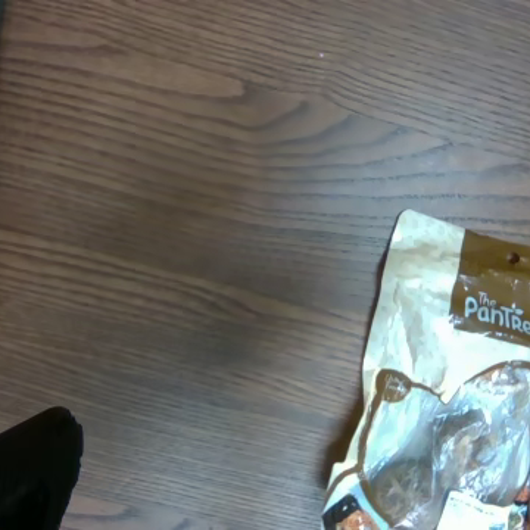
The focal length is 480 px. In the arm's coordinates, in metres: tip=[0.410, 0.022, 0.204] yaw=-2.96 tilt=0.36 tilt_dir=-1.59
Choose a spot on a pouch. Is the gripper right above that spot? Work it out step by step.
Pouch: at (486, 367)
Where the gripper would land: (299, 285)
Gap right in the picture ≈ 0.114 m
Gap up in the picture ≈ -0.047 m
Picture right, in the arm's axes = (cos(yaw), sin(yaw)) = (cos(-2.96), sin(-2.96)) = (-0.984, -0.181)
Picture up, in the arm's axes = (-sin(yaw), cos(yaw)) = (0.181, -0.984)
Move = gap right × picture right + gap up × picture up = 0.114 × (-0.984, -0.181) + (-0.047) × (0.181, -0.984) = (-0.121, 0.026) m
Goal = tip + move = (0.410, 0.022) + (-0.121, 0.026) = (0.289, 0.048) m
Length of the move = √((-0.121)² + 0.026²) = 0.124 m
Lined up (within 0.02 m)? 0.124 ≥ 0.02, so no
